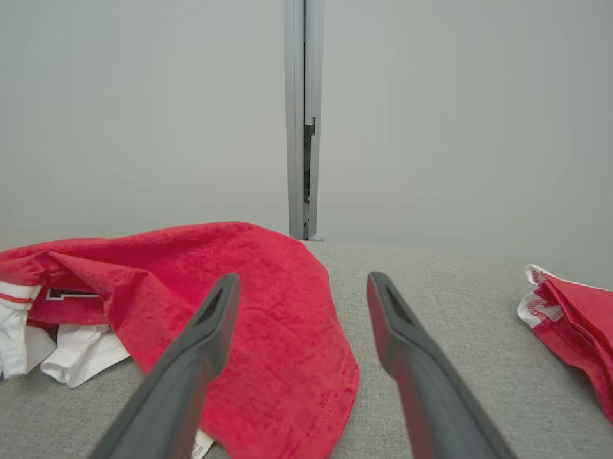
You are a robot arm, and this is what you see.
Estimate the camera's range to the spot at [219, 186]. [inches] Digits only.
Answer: 27.8
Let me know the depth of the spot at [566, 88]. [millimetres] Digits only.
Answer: 565
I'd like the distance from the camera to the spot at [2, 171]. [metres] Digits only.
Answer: 0.720
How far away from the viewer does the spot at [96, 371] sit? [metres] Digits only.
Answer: 0.219
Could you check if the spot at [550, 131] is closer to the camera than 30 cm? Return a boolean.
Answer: False
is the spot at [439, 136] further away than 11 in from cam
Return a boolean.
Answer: True
